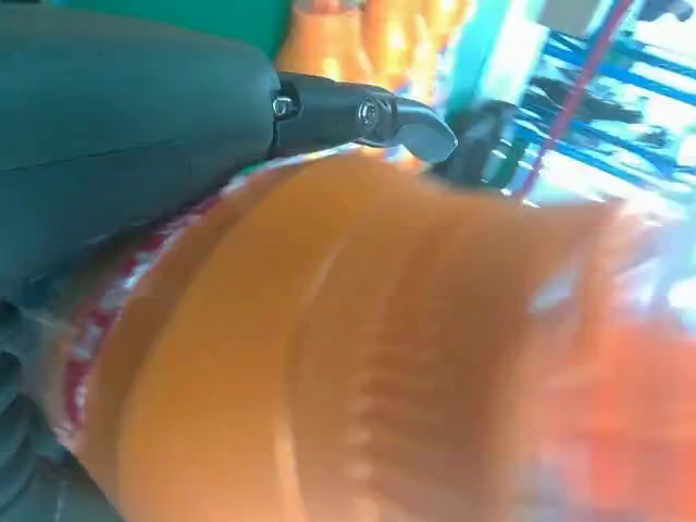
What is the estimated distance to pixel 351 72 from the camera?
1.134 ft

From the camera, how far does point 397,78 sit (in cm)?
41.4

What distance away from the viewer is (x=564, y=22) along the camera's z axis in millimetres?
1041

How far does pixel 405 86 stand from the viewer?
17.06 inches

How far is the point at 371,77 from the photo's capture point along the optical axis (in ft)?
1.205

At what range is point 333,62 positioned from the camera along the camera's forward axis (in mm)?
333

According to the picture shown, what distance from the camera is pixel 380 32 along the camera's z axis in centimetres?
37.6
